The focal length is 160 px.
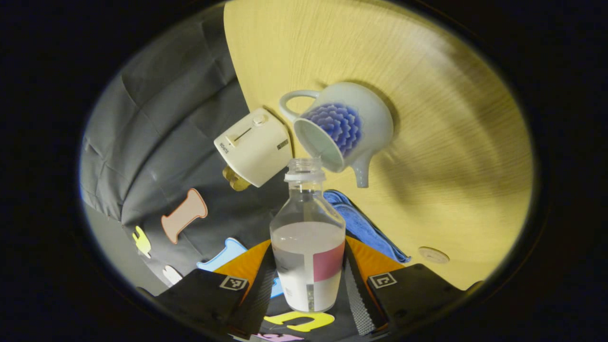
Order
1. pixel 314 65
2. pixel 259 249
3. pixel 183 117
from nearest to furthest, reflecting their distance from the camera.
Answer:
1. pixel 259 249
2. pixel 314 65
3. pixel 183 117

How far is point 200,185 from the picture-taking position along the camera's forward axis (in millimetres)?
435

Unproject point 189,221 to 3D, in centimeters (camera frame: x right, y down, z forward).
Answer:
(-46.0, 22.8, 45.2)

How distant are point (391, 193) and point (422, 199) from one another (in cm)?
6.3

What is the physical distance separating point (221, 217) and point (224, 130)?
349mm

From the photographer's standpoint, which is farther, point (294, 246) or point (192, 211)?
point (192, 211)

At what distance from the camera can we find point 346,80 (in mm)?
130

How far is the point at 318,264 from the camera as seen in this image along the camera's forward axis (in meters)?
0.091

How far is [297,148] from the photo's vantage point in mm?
420

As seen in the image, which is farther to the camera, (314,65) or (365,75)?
(314,65)

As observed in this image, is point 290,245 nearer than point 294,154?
Yes

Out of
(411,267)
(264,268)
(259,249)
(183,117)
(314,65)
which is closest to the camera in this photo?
(411,267)

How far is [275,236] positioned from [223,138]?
0.292 meters

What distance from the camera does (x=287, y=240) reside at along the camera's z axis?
0.315 ft

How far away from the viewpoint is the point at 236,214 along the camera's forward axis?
0.489 metres

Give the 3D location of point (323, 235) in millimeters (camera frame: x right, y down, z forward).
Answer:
(14, 51, 96)

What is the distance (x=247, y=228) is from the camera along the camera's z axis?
487 millimetres

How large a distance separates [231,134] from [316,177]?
273 millimetres

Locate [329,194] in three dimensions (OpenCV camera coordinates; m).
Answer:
(0.077, 0.079, 0.444)

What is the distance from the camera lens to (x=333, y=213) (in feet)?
0.365

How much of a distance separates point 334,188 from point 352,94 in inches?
13.74

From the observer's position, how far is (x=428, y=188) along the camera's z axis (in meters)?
0.147

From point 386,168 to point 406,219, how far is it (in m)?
0.138
